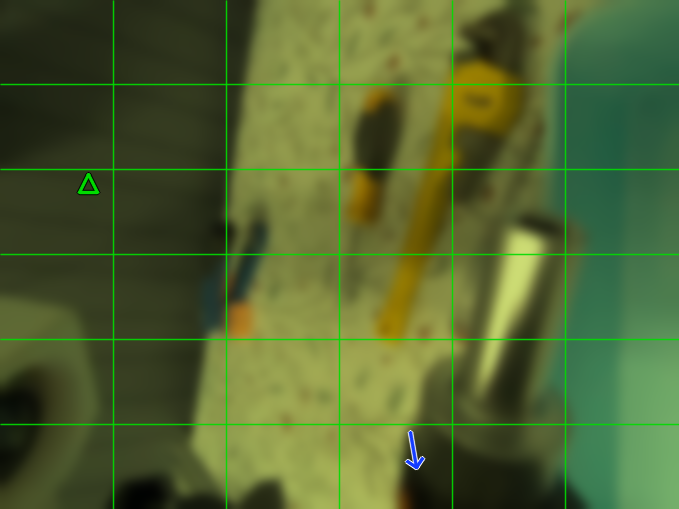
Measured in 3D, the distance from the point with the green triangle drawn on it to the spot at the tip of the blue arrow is 27 in.
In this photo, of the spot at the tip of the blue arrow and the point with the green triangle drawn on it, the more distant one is the point with the green triangle drawn on it.
